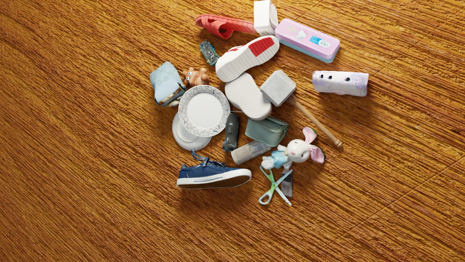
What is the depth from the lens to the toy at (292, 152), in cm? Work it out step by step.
Edge pixels: (261, 165), (322, 151)
Physical size parallel to the image plane: about 20.5 cm
Size in the image = sqrt((322 - 261)^2 + (165 - 151)^2) = 63 px
Focal length: about 330 px
Depth = focal length * physical size / size in the image = 330 * 20.5 / 63 = 107.4 cm
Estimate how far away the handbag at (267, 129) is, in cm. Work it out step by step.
Edge pixels: (247, 120), (284, 136)
Physical size parallel to the image plane: about 13.5 cm
Size in the image = sqrt((284 - 247)^2 + (136 - 120)^2) = 40 px
Depth = focal length * physical size / size in the image = 330 * 13.5 / 40 = 111.4 cm
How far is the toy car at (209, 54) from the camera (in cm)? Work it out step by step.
Edge pixels: (201, 43), (215, 64)
Physical size parallel to the image plane: about 9.6 cm
Size in the image = sqrt((215 - 201)^2 + (64 - 43)^2) = 25 px
Depth = focal length * physical size / size in the image = 330 * 9.6 / 25 = 126.7 cm
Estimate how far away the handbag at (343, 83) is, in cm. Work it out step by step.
Edge pixels: (311, 80), (367, 84)
Physical size parallel to the image plane: about 17.0 cm
Size in the image = sqrt((367 - 311)^2 + (84 - 80)^2) = 56 px
Depth = focal length * physical size / size in the image = 330 * 17.0 / 56 = 100.2 cm
